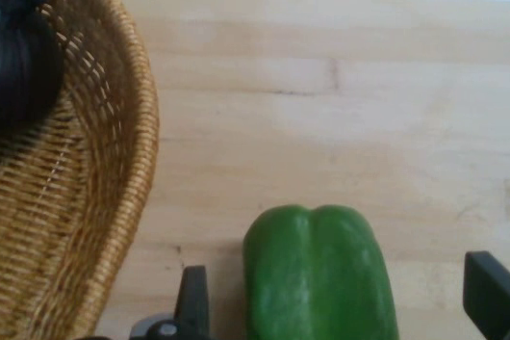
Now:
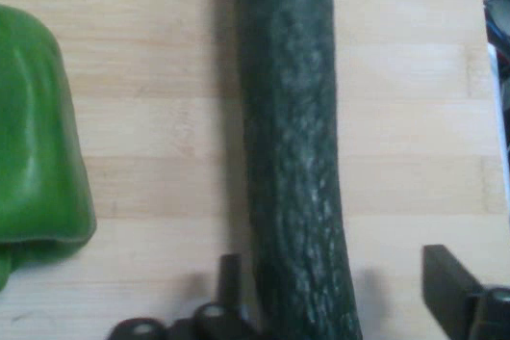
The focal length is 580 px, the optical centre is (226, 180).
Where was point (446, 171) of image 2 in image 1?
out of view
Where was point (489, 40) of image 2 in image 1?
out of view
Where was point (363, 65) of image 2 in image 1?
out of view
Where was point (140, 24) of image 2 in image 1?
[396, 204]
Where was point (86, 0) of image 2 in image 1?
[356, 185]
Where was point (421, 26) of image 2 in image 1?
out of view
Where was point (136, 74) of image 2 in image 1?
[396, 242]
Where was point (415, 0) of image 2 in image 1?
out of view
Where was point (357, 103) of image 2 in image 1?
out of view
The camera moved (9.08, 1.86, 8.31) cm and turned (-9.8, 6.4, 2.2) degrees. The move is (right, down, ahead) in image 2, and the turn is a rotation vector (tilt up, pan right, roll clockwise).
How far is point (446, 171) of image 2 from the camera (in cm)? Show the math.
In image 1: out of view, so can't triangulate
Depth by eye ~ 23.8 cm
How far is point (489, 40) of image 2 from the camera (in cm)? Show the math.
In image 1: out of view, so can't triangulate
Depth by eye ~ 26.2 cm
